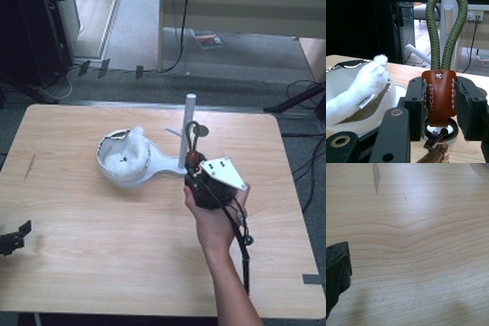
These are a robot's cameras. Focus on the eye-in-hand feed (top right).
please estimate depth for the key fob located at (438, 97) -> 8.4 centimeters
Which is farther out, the point at (428, 50) or the point at (340, 15)? -> the point at (428, 50)
The point at (418, 127) from the key fob located at (438, 97), distance? -> 2.1 centimeters
